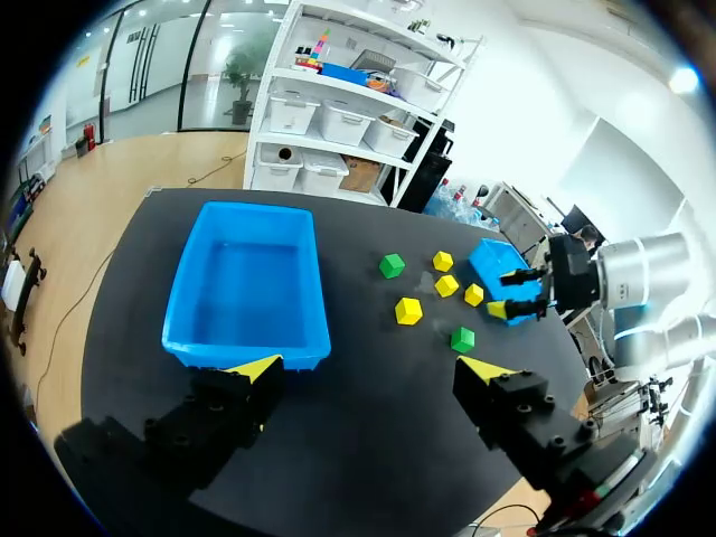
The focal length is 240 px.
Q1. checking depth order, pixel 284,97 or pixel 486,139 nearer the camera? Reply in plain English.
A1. Of pixel 486,139 and pixel 284,97, the one nearer the lens is pixel 284,97.

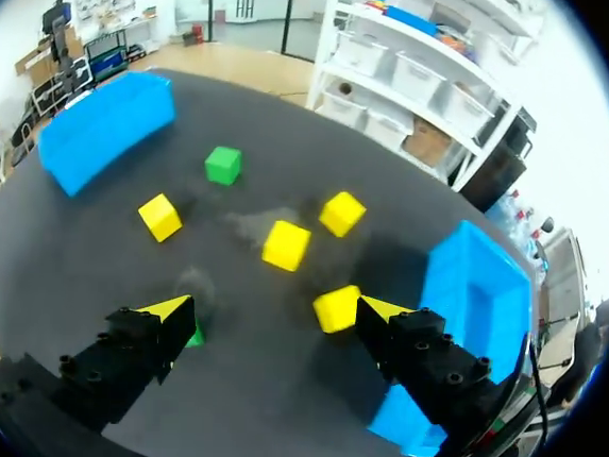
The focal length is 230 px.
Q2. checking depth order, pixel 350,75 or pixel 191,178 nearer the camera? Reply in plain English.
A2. Of pixel 191,178 and pixel 350,75, the one nearer the lens is pixel 191,178.

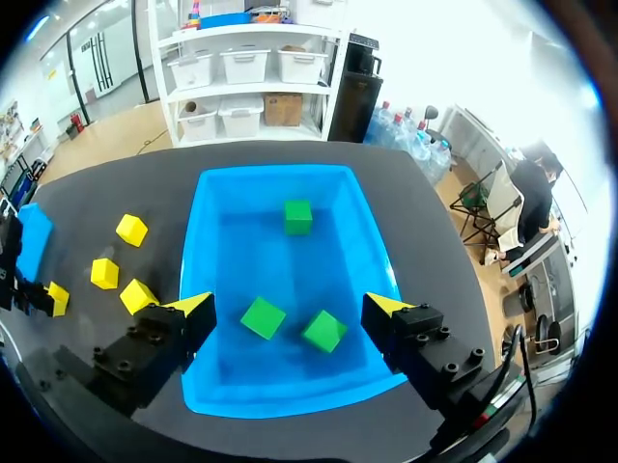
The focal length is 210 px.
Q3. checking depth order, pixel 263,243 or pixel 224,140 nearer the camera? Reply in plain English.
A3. Of pixel 224,140 and pixel 263,243, the one nearer the lens is pixel 263,243.

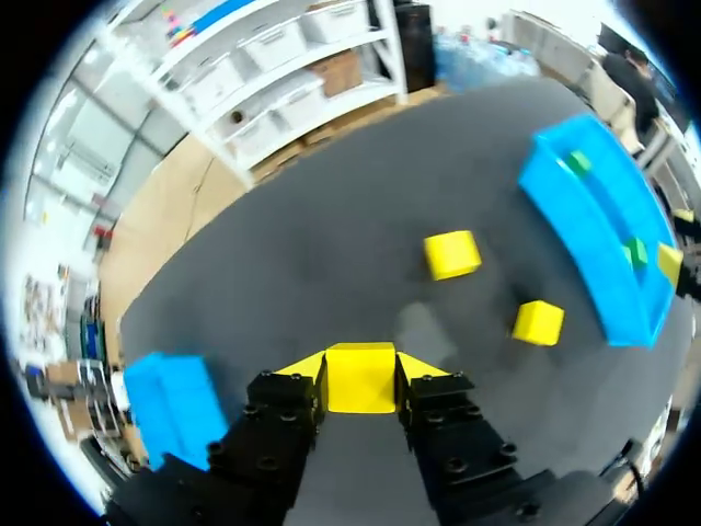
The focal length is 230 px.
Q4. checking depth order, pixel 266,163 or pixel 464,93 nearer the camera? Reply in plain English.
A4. Of pixel 464,93 and pixel 266,163, the one nearer the lens is pixel 464,93.

